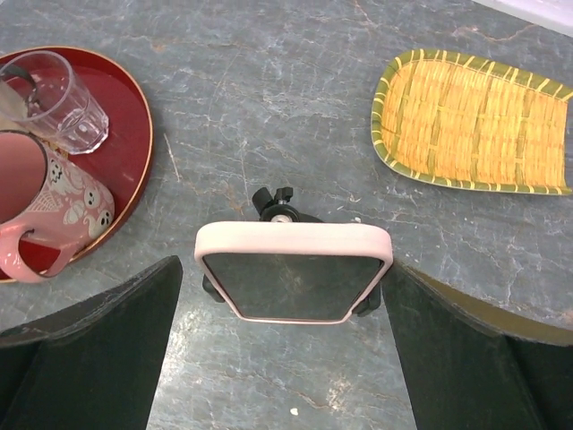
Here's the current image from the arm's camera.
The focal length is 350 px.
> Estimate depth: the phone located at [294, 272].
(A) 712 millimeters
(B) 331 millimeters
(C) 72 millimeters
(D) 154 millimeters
D
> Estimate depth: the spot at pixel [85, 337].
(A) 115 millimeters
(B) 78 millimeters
B
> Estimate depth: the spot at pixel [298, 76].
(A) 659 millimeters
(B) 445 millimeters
B
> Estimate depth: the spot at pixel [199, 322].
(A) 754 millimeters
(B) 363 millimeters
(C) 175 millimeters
B
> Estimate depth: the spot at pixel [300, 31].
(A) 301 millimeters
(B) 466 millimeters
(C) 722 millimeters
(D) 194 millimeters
B
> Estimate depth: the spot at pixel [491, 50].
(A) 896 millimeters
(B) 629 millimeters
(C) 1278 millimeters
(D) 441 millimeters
D
